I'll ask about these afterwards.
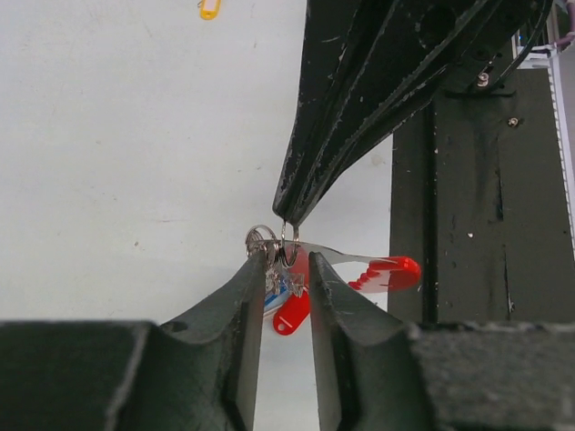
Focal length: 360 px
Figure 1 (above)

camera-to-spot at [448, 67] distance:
5 inches
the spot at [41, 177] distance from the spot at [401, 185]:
15 inches
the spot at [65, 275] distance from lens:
14 inches
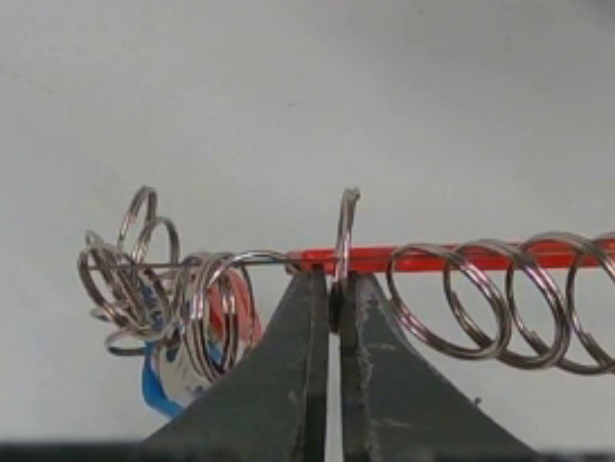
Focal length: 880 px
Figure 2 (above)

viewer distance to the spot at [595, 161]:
13 inches
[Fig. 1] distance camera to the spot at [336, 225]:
13 inches
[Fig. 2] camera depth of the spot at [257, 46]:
15 inches
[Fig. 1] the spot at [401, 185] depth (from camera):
14 inches
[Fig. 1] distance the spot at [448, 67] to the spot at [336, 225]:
9 inches
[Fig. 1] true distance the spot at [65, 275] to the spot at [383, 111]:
14 inches
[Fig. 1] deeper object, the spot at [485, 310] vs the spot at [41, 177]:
the spot at [41, 177]
